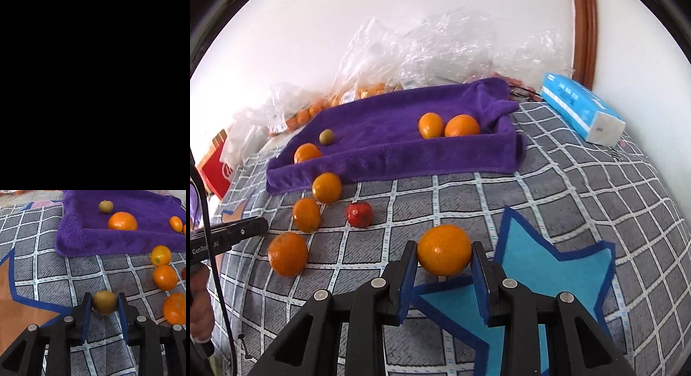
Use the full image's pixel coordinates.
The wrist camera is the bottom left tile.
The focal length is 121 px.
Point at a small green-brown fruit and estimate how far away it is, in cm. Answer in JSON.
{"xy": [104, 302], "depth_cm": 10.9}
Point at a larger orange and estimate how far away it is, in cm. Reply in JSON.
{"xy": [178, 308], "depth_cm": 10.9}
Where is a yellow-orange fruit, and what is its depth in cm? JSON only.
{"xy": [160, 255], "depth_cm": 15.7}
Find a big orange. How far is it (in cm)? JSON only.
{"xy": [122, 221], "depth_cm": 15.3}
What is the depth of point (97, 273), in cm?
14.3
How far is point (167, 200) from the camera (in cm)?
32.0
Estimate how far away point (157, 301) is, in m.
0.138
